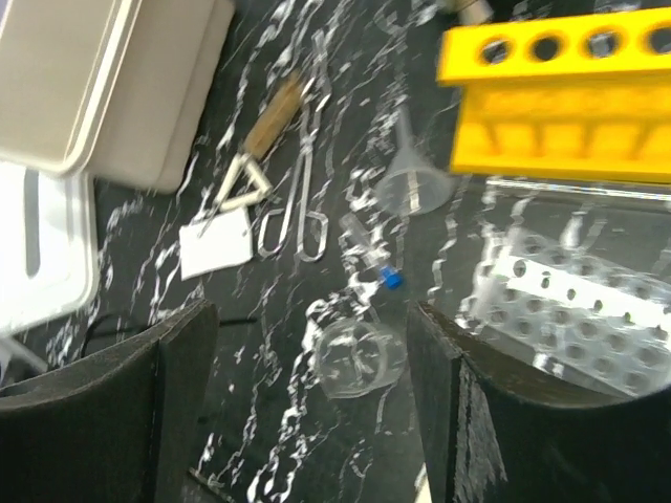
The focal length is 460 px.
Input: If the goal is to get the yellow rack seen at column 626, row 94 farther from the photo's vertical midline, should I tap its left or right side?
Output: left
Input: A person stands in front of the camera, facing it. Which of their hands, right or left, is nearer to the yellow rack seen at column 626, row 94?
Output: left
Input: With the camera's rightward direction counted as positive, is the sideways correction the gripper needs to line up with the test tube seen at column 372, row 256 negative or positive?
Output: positive
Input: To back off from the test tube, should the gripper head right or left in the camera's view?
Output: left
